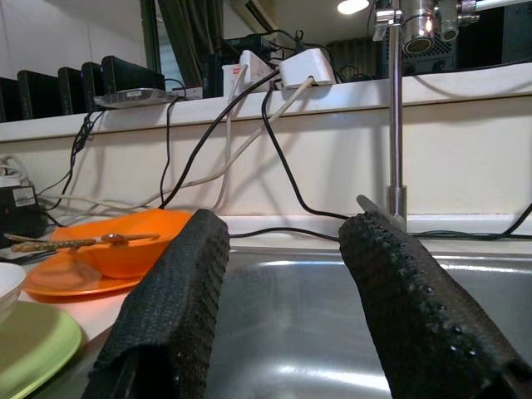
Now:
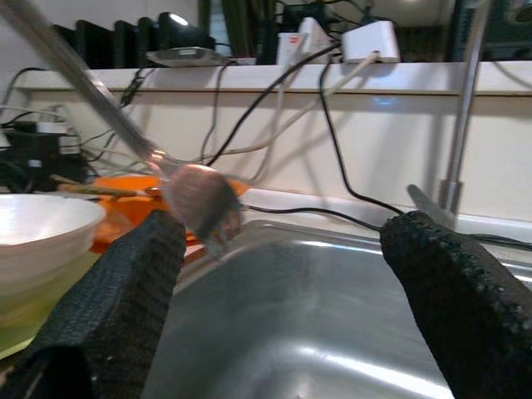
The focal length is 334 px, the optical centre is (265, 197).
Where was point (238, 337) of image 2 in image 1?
[217, 368]
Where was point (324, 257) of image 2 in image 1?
[291, 274]
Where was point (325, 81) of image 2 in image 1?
[269, 107]
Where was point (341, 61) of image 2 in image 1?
[282, 86]
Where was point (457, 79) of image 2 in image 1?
[386, 94]
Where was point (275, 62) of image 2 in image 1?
[221, 94]
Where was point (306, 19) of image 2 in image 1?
[244, 52]
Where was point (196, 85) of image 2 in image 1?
[147, 123]
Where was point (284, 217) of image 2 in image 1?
[249, 240]
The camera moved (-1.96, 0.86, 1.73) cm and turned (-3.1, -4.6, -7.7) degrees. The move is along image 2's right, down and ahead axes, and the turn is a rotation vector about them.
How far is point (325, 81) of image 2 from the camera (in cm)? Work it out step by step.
Match in image 1: (269, 107)
Lens distortion: small
Without the rotation = (269, 107) rotated by (3.1, 4.6, 7.7) degrees = (310, 90)
Shift in x = 310 - 325 = -15 px
Pixels from centre = 310 - 265 = 45 px
Depth = (focal length * move right - pixels from centre * move ahead) / shift = (334 * (-1.96) - 45 * 1.73) / (-15) = (-654.64 - 77.85) / (-15) = -732.49 / (-15) = 48.8 cm
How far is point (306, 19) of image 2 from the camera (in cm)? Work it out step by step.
Match in image 1: (244, 52)
Lens distortion: small
Without the rotation = (244, 52) rotated by (3.1, 4.6, 7.7) degrees = (292, 30)
Shift in x = 292 - 306 = -14 px
Pixels from centre = 292 - 265 = 27 px
Depth = (focal length * move right - pixels from centre * move ahead) / shift = (334 * (-1.96) - 27 * 1.73) / (-14) = (-654.64 - 46.71) / (-14) = -701.35 / (-14) = 50.1 cm
